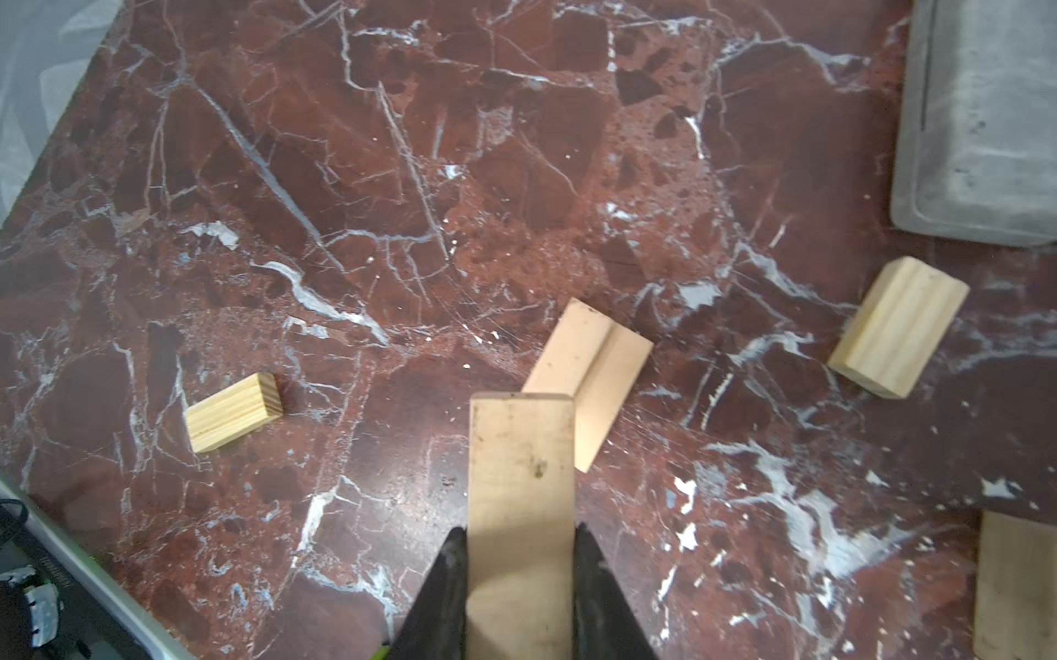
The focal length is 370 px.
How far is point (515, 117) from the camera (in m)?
0.250
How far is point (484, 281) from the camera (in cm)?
23.9
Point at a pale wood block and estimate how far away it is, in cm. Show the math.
Pixel: (523, 482)
Endpoints: (467, 526), (574, 527)
Size in pixels = √((574 - 467)² + (527 - 526)²) = 107 px
Real size ≈ 2.4 cm
Distance from the camera = focal length × real size / size in pixels = 370 × 2.4 / 107 = 8.3 cm
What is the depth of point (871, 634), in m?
0.179
